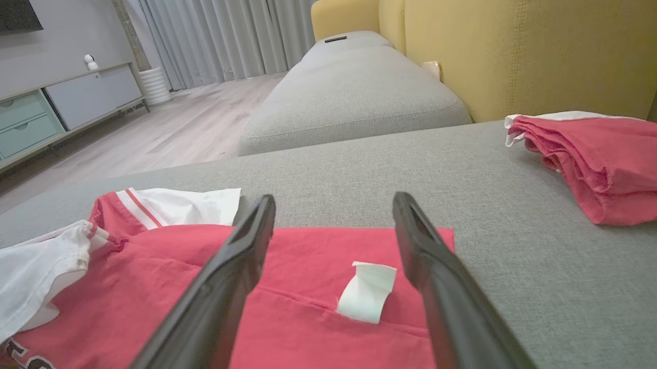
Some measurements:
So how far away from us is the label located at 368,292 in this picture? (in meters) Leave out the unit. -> 0.171
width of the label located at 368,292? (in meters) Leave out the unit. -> 0.024
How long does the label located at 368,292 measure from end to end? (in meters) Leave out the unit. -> 0.033
